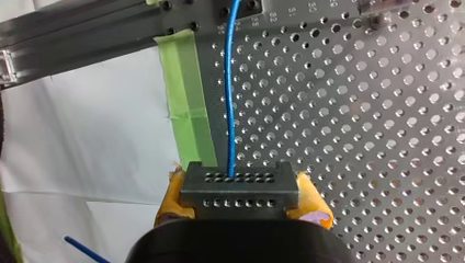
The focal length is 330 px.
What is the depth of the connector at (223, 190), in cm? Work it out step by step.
Physical size ~ 4.0 cm
Endpoints: (181, 190), (297, 190)
Apparent size = 297 - 181 = 116 px
Distance from the camera = focal length * physical size / apparent size = 330 * 4.0 / 116 = 11.4 cm
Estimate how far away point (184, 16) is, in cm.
38.0
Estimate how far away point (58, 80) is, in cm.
47.6
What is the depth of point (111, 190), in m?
0.487
